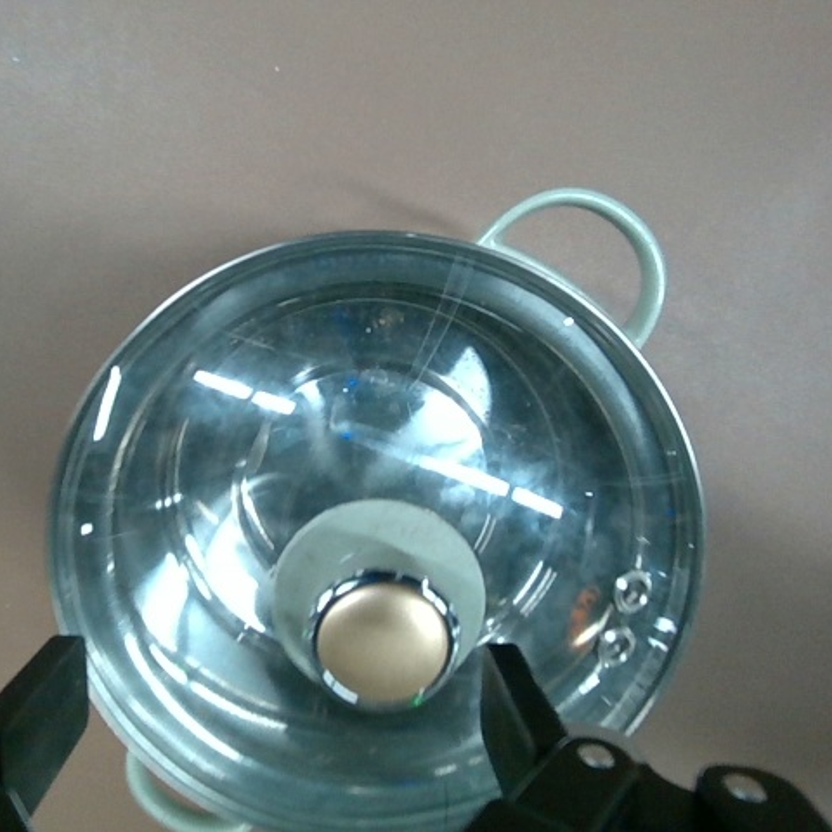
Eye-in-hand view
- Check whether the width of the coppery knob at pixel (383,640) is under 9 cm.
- yes
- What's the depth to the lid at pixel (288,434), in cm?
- Looks like 33.2 cm.
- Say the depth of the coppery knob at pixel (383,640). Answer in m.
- Depth: 0.187 m.
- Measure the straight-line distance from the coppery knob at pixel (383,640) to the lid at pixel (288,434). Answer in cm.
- Roughly 15.9 cm in a straight line.
